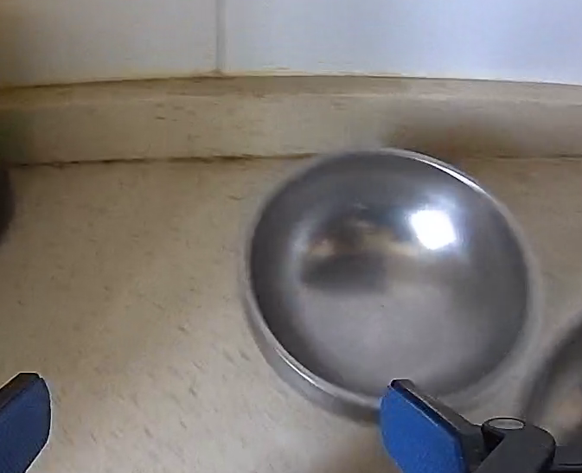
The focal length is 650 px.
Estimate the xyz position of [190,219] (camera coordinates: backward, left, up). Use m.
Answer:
(-0.309, 0.048, 0.008)

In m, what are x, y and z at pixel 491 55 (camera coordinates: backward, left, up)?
(-0.315, -0.106, 0.093)

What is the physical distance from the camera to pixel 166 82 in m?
0.30

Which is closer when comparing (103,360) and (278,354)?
(278,354)

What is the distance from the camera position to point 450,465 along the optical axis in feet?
0.36

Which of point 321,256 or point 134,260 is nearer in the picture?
point 321,256

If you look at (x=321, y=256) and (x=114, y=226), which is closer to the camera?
(x=321, y=256)

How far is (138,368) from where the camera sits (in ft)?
0.85

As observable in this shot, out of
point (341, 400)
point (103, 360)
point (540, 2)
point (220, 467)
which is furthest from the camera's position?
point (540, 2)

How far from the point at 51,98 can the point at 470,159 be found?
0.22 meters

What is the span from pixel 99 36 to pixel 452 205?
6.91 inches

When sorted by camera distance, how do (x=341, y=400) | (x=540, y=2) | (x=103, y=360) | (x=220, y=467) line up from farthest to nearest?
(x=540, y=2)
(x=103, y=360)
(x=220, y=467)
(x=341, y=400)

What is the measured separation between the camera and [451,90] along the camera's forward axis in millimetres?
320

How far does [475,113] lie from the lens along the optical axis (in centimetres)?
32.8

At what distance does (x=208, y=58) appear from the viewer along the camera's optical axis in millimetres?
299

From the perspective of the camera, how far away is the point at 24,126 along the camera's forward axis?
29.8 centimetres

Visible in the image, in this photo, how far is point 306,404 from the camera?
0.847ft

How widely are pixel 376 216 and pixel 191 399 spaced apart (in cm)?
10.6

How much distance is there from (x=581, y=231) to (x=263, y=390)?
0.636 feet

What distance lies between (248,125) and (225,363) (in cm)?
12.0

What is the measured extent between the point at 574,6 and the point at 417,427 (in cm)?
25.8

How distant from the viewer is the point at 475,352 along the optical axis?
23.8 cm

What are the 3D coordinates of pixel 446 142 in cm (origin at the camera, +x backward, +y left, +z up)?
(-34.1, -8.5, 5.1)
